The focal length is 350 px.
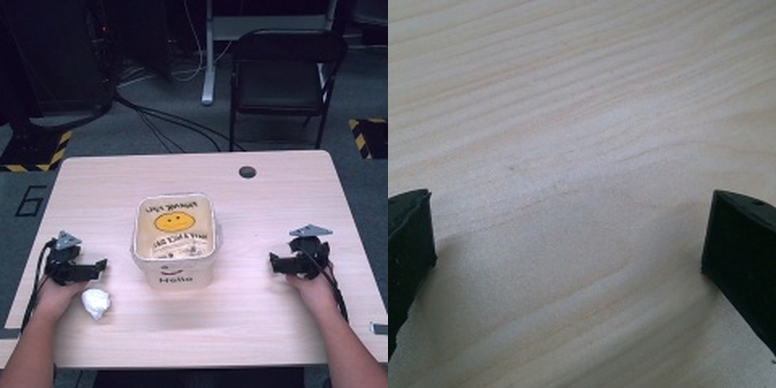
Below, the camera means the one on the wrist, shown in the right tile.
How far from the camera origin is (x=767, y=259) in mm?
76

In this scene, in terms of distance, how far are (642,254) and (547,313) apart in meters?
0.033

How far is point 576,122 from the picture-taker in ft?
0.420

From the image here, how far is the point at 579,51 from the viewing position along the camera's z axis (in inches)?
5.74

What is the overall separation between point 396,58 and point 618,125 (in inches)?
3.67

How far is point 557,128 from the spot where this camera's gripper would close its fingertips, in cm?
3.4

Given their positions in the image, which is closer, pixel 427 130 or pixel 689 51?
pixel 427 130

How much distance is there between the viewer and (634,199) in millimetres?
115

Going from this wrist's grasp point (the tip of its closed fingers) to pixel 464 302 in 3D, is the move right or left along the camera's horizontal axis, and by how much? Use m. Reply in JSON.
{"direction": "left", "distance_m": 0.028}

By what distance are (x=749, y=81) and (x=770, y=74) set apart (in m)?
0.010

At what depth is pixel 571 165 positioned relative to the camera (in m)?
0.119

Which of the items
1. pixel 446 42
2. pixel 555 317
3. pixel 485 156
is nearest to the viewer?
pixel 555 317

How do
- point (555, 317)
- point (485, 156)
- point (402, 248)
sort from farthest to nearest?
point (485, 156)
point (555, 317)
point (402, 248)

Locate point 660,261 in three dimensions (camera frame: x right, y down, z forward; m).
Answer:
(0.023, 0.020, 0.106)

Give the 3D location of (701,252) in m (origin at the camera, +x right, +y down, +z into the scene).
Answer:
(0.035, 0.018, 0.109)

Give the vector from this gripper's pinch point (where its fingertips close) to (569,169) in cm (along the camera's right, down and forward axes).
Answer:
(0.0, -1.6, 0.4)

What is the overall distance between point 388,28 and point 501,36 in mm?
50

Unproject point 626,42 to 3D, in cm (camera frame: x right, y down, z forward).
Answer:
(1.8, -6.4, 15.1)

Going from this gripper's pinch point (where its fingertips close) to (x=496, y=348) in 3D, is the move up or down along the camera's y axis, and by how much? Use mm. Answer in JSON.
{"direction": "down", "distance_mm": 33}

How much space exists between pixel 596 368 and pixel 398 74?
0.412ft

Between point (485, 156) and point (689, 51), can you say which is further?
point (689, 51)

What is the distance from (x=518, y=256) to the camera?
102mm

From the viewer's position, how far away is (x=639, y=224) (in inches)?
4.38

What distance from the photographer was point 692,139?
0.424 ft

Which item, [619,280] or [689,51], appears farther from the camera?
[689,51]

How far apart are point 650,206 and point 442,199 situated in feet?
0.218

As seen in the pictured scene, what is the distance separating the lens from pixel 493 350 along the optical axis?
0.293 ft
